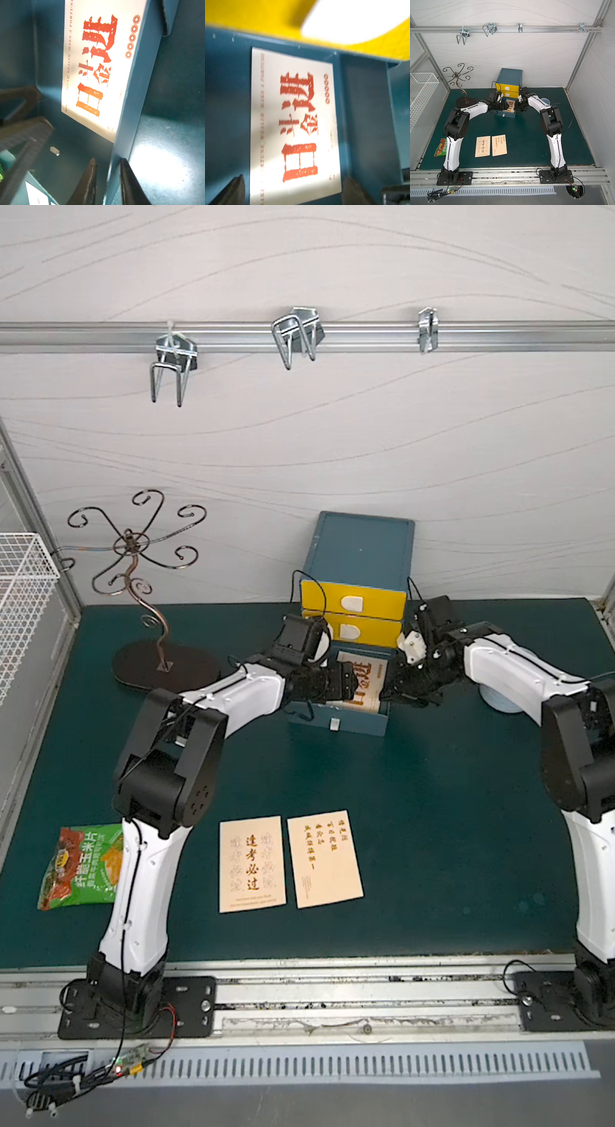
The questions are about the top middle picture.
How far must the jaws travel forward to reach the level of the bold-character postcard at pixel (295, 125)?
6cm
